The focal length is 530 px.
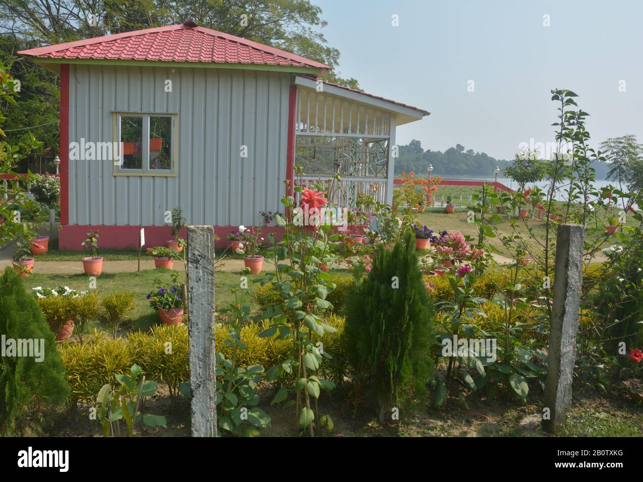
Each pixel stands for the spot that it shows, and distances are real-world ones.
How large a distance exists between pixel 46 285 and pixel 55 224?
4277 mm

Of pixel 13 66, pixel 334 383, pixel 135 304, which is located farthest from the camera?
pixel 13 66

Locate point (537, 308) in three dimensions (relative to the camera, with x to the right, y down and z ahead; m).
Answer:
(1.93, 0.60, 4.74)

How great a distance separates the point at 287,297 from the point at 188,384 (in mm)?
870

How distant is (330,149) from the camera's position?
56.2ft

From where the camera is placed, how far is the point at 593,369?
4.51 m

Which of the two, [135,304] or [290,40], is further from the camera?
[290,40]

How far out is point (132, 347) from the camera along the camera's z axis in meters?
4.00

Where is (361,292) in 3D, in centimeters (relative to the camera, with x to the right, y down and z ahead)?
(29, 37, 386)

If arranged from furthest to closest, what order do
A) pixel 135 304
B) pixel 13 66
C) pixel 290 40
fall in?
pixel 290 40 > pixel 13 66 > pixel 135 304

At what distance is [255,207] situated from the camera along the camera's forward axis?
11.1 meters

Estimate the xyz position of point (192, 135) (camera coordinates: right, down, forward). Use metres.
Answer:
(-2.63, -2.15, 10.81)

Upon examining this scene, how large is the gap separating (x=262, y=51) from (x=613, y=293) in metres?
8.87

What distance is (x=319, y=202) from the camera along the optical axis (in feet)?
11.6

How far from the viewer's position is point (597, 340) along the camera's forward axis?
466 centimetres

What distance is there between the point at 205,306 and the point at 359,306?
3.81ft

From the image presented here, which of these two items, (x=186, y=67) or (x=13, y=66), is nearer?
(x=186, y=67)

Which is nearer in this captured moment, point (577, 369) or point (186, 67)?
point (577, 369)

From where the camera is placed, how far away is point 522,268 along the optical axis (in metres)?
5.29

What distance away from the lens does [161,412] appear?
13.1 ft

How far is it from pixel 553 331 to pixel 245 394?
2255mm

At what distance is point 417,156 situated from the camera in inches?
2073

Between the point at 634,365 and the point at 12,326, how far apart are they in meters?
4.96
